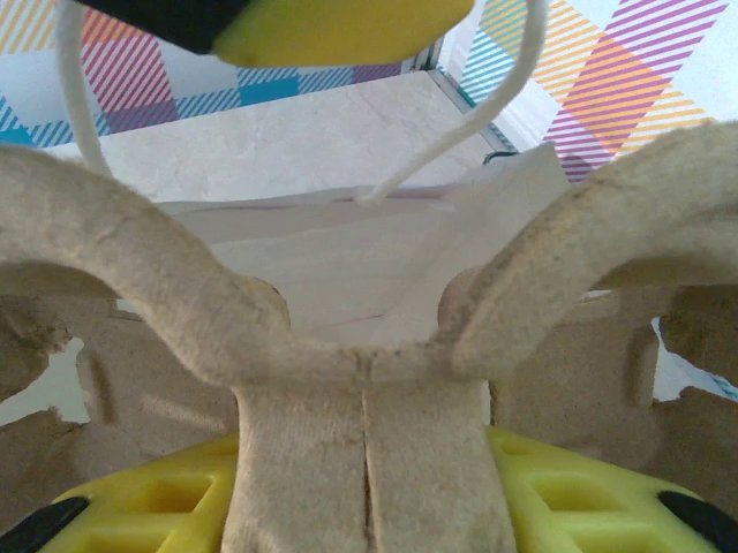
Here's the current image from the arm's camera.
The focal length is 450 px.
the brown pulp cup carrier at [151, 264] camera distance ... 60 millimetres.
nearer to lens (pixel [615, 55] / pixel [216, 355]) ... Pixel [216, 355].
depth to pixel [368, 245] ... 362 millimetres.
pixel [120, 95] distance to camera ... 555 millimetres.
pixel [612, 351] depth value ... 105 millimetres.
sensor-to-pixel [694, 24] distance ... 377 millimetres.
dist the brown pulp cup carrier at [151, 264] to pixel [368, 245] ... 305 millimetres.
